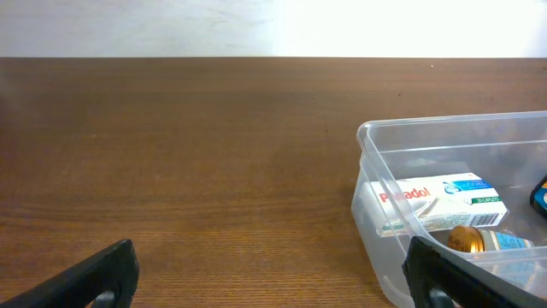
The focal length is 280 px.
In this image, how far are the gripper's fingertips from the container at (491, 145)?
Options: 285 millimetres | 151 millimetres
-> 285 millimetres
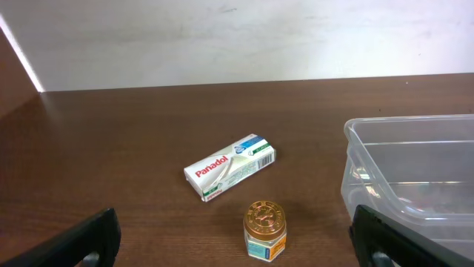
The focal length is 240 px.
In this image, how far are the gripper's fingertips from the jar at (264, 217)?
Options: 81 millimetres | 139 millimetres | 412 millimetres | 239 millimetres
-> 139 millimetres
